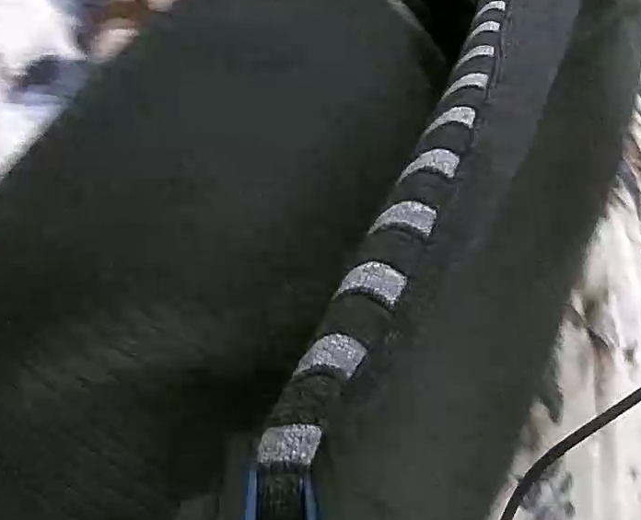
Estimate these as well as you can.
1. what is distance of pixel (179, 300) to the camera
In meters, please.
0.179m
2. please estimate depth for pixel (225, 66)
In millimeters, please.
210mm
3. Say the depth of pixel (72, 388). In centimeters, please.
15.5cm
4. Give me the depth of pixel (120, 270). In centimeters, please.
17.1cm
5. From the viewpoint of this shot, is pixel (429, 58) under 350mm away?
yes
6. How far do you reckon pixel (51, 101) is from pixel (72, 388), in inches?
4.1in
